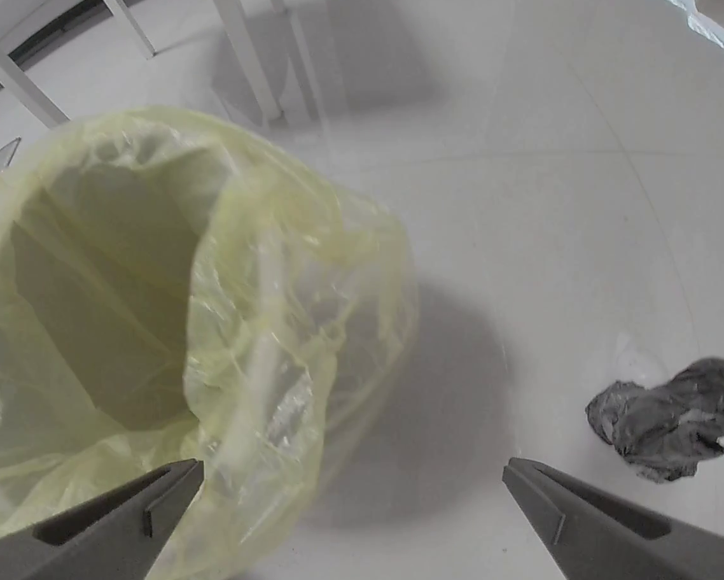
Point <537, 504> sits 74 millimetres from the camera.
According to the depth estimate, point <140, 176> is 146 millimetres from the camera.
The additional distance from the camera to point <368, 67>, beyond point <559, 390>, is 183 millimetres.
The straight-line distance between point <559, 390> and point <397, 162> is 329 millimetres.
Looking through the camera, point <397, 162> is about 414 millimetres away.
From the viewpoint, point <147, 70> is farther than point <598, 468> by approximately 321 millimetres.
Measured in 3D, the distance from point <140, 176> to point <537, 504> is 213 millimetres.
